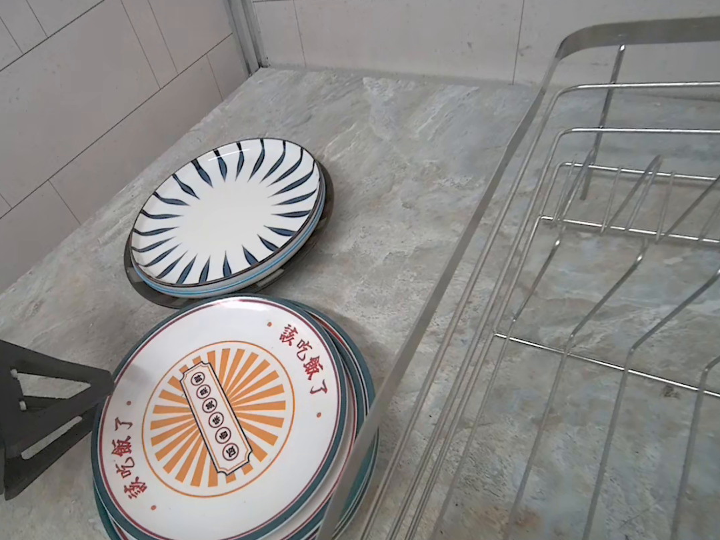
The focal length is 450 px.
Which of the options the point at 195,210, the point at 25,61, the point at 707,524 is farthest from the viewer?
the point at 25,61

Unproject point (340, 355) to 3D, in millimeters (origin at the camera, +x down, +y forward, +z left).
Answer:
(56, 310, 16)

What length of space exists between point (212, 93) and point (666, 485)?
71.7 cm

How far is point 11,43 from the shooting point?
0.475 metres

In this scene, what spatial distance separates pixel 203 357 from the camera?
329 millimetres

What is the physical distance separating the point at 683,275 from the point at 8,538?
511 mm

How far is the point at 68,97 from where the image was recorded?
541 millimetres

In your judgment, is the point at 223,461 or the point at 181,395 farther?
the point at 181,395

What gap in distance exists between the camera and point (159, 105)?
656mm

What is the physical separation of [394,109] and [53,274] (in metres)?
0.443

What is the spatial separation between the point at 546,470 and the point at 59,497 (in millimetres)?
338

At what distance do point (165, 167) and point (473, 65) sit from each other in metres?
0.398

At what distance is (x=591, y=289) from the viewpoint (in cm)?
36.4

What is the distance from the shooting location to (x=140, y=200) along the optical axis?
54.2cm

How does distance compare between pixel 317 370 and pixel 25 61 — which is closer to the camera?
pixel 317 370

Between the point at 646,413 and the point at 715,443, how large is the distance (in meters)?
0.030

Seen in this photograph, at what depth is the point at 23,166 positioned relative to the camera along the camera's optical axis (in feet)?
1.672

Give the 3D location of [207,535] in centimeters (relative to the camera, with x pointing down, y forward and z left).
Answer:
(14.8, 23.8, 9.0)

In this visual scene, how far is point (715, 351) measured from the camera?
32.2 cm

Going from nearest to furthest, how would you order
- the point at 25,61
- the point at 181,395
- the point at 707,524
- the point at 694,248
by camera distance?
the point at 707,524 < the point at 181,395 < the point at 694,248 < the point at 25,61

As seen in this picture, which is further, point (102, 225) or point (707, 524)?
point (102, 225)

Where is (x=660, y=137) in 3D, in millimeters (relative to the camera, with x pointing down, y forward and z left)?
(-98, 465, -238)

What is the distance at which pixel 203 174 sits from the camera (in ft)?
1.627
